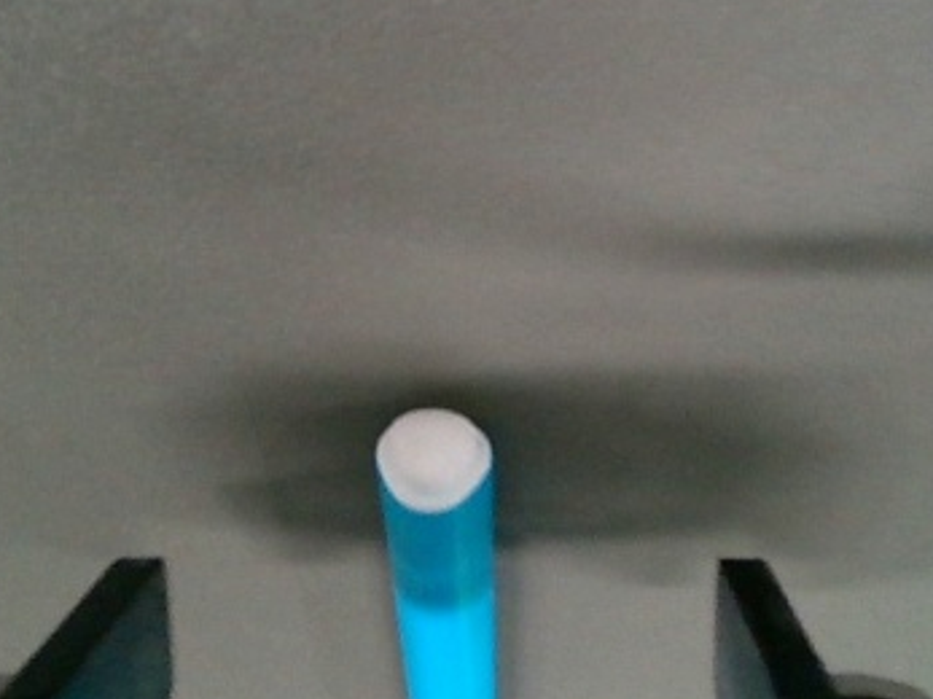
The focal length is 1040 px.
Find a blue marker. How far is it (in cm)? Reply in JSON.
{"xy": [442, 638], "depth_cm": 14.7}
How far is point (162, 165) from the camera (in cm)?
11.3
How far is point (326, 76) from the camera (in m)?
0.104
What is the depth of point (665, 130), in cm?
10.6
